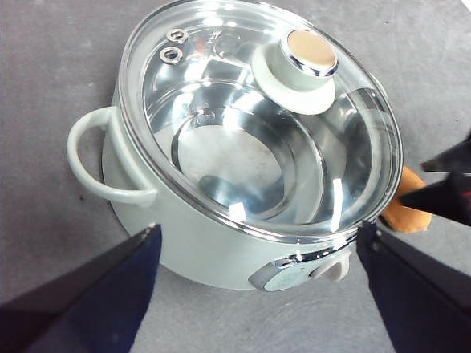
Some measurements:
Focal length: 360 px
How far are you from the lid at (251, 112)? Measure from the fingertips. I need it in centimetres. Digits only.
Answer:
29.6
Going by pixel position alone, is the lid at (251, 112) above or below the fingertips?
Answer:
above
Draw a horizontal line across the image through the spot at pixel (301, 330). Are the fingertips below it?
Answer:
no
